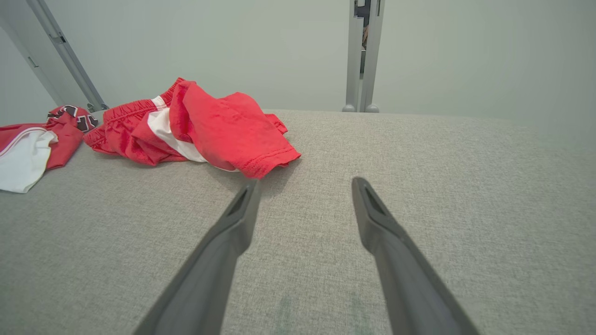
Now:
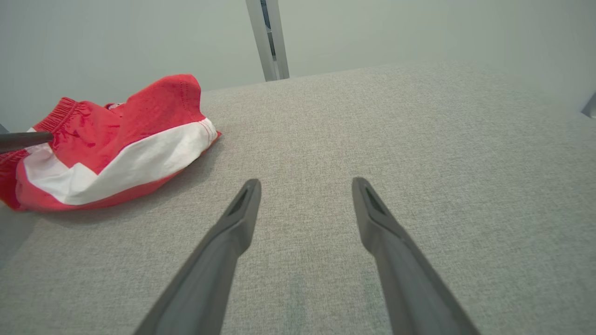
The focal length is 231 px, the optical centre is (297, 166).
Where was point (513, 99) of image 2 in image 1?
out of view
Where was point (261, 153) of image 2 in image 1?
hidden
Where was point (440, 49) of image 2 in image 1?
[553, 105]
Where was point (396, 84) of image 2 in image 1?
[529, 154]
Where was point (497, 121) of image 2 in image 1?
out of view
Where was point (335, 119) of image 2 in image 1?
[458, 186]
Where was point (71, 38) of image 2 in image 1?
[177, 33]
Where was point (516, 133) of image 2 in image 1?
out of view
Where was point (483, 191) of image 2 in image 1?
out of view
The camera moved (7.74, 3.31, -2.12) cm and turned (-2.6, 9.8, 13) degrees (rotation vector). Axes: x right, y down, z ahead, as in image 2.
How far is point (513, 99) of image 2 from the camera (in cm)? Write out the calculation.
Same point in image 1: out of view, so can't triangulate
Depth by eye ≈ 27.9 cm
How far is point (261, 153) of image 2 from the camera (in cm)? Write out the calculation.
Same point in image 1: hidden, so can't triangulate
Depth by eye ≈ 24.9 cm
